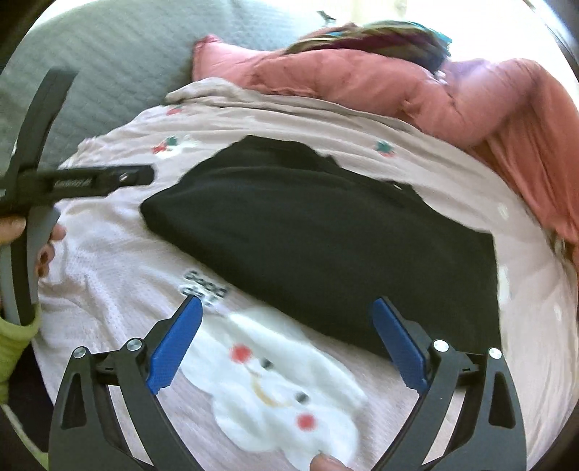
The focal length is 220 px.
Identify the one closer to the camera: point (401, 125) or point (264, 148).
point (264, 148)
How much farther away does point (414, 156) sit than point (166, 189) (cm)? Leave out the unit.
13.5
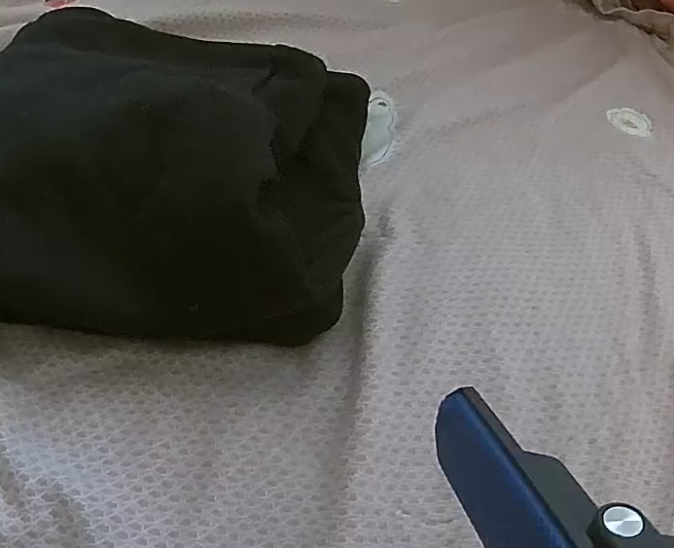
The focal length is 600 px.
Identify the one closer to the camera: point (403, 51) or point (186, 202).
point (186, 202)
